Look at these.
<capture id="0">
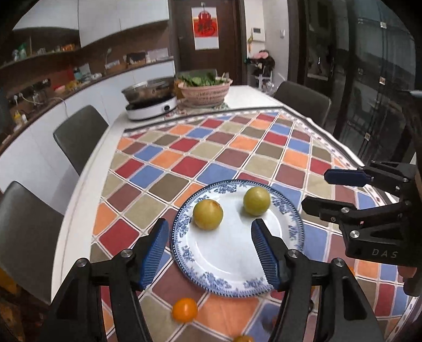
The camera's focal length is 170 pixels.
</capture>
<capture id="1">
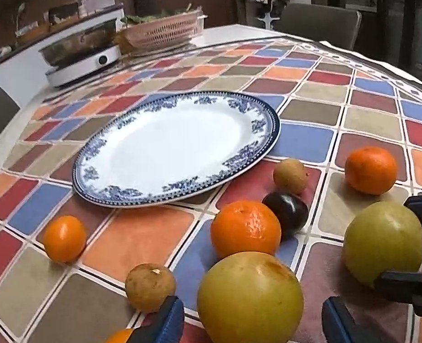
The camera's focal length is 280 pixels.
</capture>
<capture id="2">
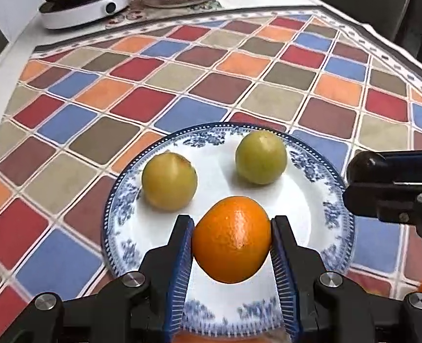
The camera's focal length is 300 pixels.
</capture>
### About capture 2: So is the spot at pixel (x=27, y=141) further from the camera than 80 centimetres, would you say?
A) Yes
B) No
B) No

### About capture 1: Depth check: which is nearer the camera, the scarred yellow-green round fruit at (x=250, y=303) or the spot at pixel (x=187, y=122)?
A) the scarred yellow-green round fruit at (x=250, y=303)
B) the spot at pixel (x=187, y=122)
A) the scarred yellow-green round fruit at (x=250, y=303)

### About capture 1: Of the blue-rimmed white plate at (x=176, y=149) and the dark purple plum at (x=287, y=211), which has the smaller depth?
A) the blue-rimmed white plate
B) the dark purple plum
B) the dark purple plum

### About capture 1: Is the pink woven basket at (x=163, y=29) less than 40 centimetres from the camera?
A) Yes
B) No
B) No

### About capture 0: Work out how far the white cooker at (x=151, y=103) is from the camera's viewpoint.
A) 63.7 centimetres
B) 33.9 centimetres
A) 63.7 centimetres

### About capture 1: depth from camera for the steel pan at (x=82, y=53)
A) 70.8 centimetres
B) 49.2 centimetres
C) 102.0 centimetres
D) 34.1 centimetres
A) 70.8 centimetres

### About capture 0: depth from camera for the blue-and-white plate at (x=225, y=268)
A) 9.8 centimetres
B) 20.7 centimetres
B) 20.7 centimetres

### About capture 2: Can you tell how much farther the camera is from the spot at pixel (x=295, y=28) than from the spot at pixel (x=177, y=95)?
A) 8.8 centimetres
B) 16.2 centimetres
B) 16.2 centimetres

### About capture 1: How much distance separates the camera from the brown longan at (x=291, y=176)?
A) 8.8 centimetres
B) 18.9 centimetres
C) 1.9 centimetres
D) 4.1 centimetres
B) 18.9 centimetres

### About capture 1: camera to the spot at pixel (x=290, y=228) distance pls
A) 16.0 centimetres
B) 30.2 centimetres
A) 16.0 centimetres

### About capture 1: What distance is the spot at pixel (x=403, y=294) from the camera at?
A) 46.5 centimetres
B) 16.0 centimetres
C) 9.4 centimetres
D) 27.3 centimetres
C) 9.4 centimetres

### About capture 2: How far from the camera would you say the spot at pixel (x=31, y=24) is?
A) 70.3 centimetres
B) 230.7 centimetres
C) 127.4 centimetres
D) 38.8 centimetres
A) 70.3 centimetres

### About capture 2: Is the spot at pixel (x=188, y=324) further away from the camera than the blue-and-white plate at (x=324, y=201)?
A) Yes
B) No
B) No

